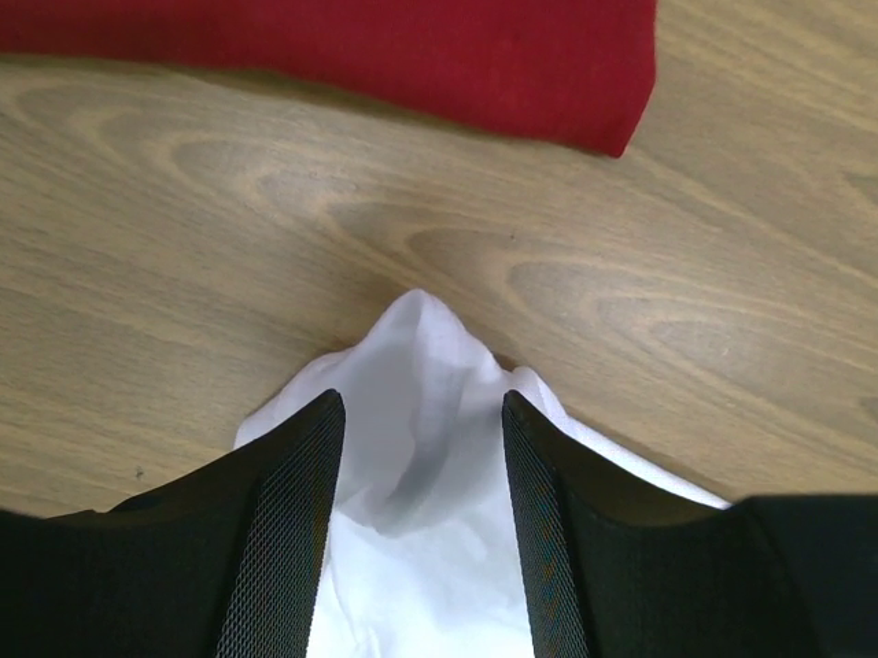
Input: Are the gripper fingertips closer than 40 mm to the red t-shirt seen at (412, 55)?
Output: No
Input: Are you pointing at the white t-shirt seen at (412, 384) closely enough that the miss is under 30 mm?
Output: Yes
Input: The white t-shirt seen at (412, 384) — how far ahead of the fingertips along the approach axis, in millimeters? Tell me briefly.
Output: Around 14 mm to go.
